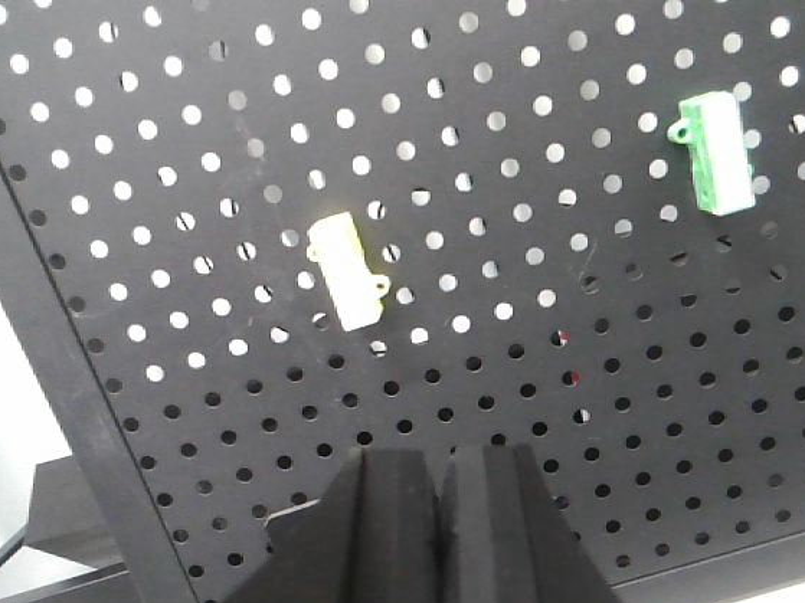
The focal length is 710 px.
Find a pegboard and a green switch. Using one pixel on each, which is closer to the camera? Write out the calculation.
Pegboard: at (470, 347), depth ≈ 25.4 cm
Green switch: at (714, 151), depth ≈ 22.2 cm
Depths: 22.2 < 25.4
Closer to the camera: green switch
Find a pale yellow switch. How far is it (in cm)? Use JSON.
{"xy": [350, 268], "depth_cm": 23.0}
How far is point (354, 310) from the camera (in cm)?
23.1
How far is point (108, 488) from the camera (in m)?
0.27
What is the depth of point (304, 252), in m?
0.24
